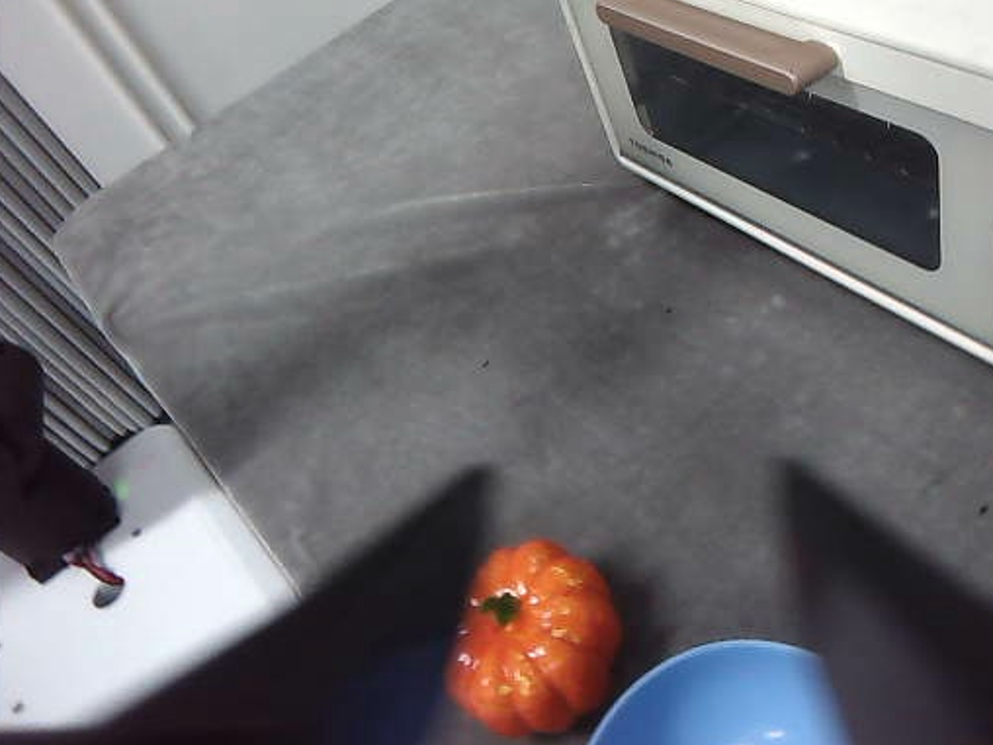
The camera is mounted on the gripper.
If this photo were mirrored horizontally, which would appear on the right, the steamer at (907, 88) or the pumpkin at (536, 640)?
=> the pumpkin
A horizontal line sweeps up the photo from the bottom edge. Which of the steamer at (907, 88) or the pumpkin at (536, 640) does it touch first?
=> the pumpkin
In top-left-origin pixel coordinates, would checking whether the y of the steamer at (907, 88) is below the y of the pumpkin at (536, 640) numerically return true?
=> yes
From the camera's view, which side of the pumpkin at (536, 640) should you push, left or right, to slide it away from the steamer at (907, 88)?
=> right
